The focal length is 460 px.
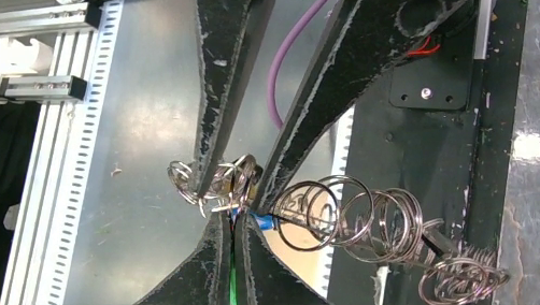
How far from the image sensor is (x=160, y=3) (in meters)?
0.622

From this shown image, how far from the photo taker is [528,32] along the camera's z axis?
43.3cm

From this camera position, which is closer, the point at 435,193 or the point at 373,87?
the point at 435,193

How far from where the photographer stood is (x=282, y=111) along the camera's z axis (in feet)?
1.692

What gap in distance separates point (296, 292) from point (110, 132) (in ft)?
1.897

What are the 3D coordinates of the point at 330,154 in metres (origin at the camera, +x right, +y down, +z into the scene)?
(0.062, 0.002, 0.483)

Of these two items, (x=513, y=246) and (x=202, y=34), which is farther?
(x=513, y=246)

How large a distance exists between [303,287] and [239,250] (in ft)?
0.088

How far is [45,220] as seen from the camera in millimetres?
635

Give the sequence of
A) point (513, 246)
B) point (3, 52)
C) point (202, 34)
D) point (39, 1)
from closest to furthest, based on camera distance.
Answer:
point (202, 34) < point (513, 246) < point (3, 52) < point (39, 1)

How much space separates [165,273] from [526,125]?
0.404 m

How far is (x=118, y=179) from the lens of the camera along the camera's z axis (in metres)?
0.594

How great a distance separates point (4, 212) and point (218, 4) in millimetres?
964

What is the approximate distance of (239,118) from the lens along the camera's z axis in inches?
21.10

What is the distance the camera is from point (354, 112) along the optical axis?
47.9 cm

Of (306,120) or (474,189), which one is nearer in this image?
(306,120)

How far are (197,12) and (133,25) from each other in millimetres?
581

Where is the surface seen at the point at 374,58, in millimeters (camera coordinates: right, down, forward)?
(22, -20, 99)

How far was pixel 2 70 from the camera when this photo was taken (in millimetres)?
737

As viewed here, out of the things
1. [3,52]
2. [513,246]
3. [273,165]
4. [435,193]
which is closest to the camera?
[273,165]

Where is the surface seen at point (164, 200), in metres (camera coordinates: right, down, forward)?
(-0.130, 0.059, 0.559)

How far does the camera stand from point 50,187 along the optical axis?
0.643 metres

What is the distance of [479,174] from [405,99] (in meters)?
0.097
